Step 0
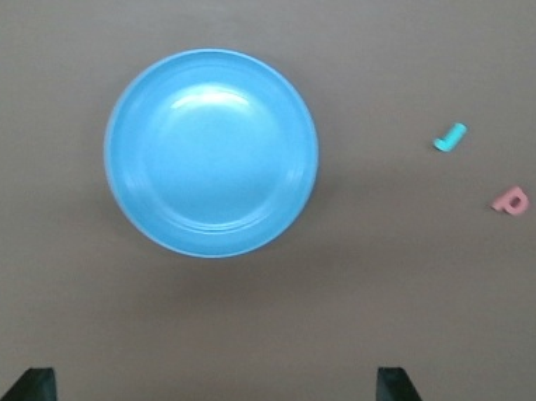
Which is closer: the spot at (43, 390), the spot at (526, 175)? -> The spot at (43, 390).
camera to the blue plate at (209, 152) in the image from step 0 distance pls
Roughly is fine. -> 525 mm.
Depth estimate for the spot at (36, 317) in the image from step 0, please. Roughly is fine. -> 559 mm.
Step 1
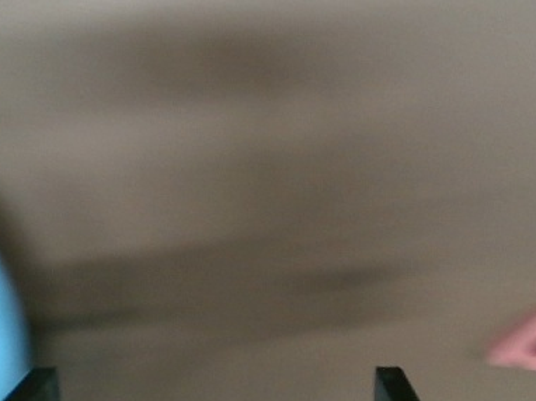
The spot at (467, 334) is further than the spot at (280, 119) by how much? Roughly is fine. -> 43 mm.
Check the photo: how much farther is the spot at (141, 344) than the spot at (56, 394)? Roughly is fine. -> 70 mm.
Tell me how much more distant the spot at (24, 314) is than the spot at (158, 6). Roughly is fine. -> 35 mm.
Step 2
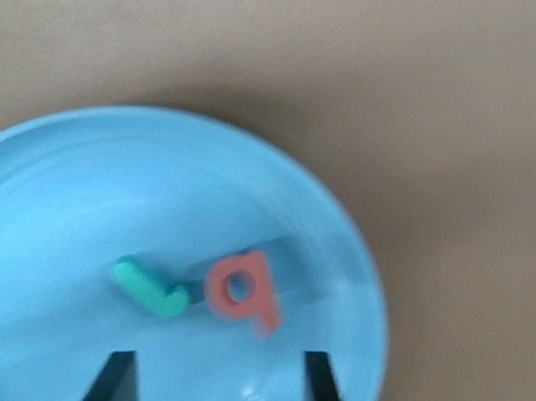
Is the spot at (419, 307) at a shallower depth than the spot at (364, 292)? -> No.
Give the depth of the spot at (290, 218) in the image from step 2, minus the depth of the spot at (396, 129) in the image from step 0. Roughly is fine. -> -322 mm.
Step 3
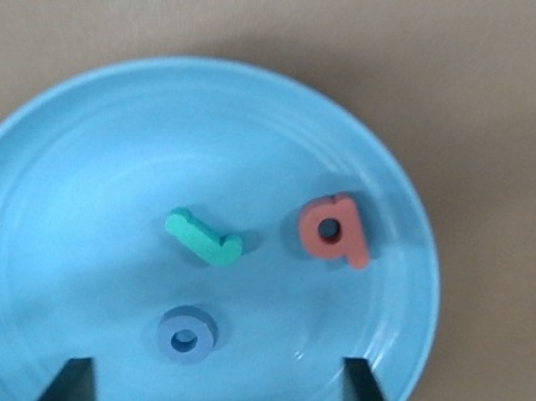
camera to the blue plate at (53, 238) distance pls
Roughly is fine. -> 221 mm.
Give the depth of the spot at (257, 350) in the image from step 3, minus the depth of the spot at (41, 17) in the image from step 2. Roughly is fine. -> 45 mm.
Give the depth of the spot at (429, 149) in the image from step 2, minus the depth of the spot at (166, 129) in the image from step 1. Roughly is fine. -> 37 mm.
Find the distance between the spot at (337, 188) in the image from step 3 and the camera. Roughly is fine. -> 216 mm.
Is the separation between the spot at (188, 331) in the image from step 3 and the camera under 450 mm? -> Yes.
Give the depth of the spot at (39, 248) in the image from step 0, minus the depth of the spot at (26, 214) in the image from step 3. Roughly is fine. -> 330 mm.
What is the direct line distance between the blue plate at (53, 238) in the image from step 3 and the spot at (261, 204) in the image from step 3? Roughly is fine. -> 86 mm.
